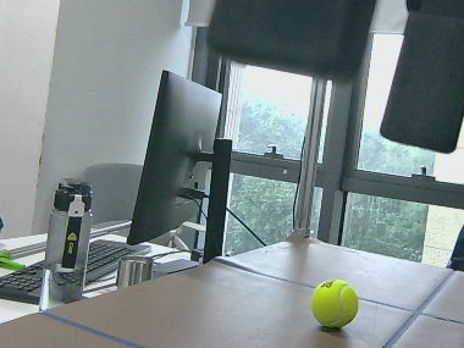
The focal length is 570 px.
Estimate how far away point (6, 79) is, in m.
2.281
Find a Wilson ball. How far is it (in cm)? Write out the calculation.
Location: (333, 299)
Edge pixels: (311, 304), (358, 304)
Span in the image = 358 - 311 = 47 px
Physical span ≈ 6.4 cm
Distance from the camera = focal length * physical span / span in the image = 570 * 6.4 / 47 = 77.6 cm
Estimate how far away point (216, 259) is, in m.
1.100
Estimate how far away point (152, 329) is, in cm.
70.7
